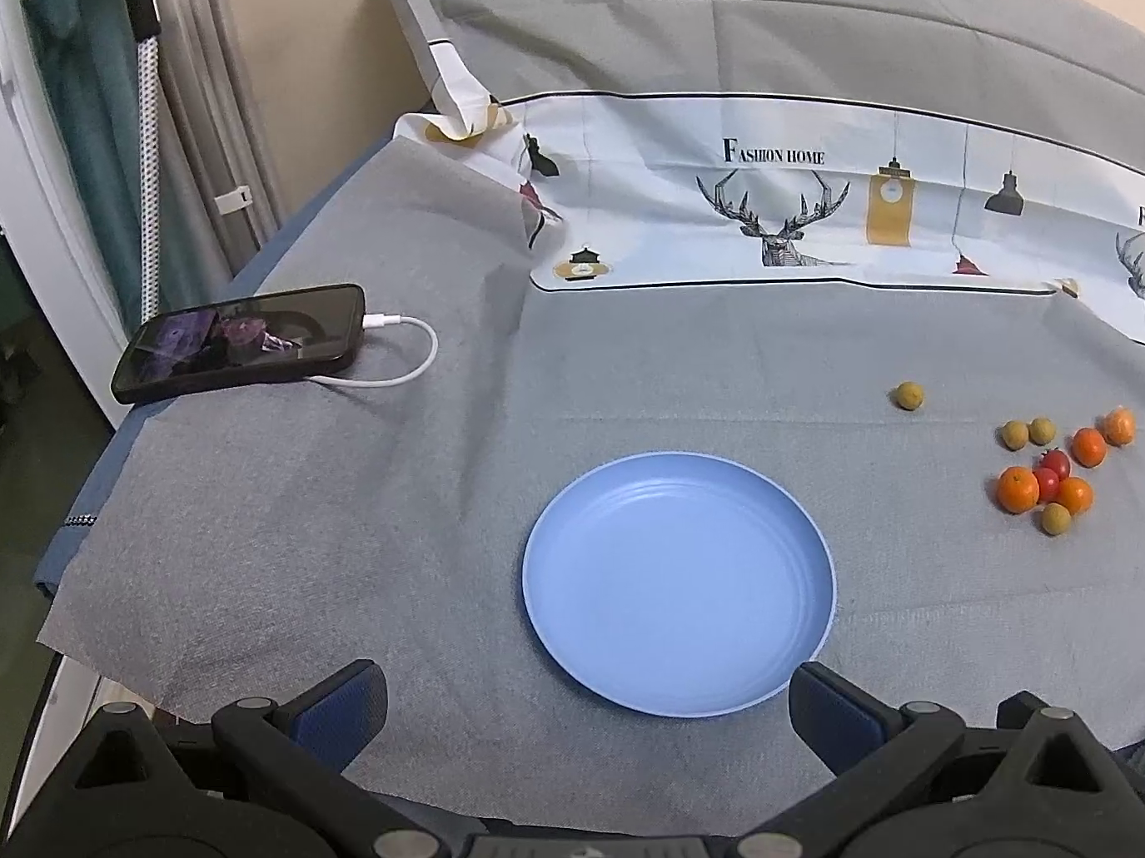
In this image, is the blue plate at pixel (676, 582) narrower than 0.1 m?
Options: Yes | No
No
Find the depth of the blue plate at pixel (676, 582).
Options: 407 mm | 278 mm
407 mm
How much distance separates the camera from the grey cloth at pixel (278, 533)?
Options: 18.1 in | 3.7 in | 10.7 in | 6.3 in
10.7 in
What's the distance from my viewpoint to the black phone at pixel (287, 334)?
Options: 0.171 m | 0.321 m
0.321 m
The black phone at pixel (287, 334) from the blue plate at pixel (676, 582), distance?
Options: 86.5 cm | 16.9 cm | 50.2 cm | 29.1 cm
29.1 cm
